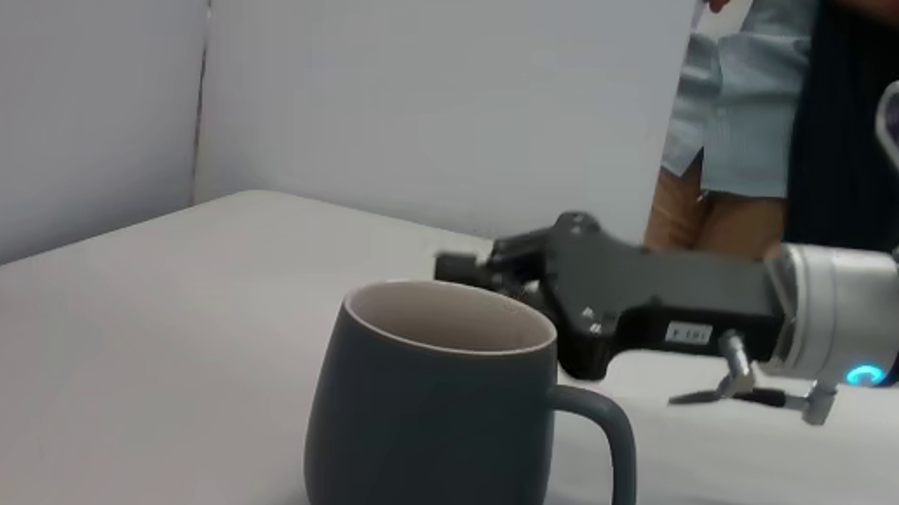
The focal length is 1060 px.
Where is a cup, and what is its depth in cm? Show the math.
Position in the image: (439, 396)
Edge pixels: (309, 429), (629, 429)
Size in the image = 629 - 309 = 320 px
Actual size: about 11.9 cm
Depth = focal length * actual size / size in the image = 1060 * 11.9 / 320 = 39.4 cm
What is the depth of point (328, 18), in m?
0.898
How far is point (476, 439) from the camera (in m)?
0.373
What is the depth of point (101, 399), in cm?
49.0
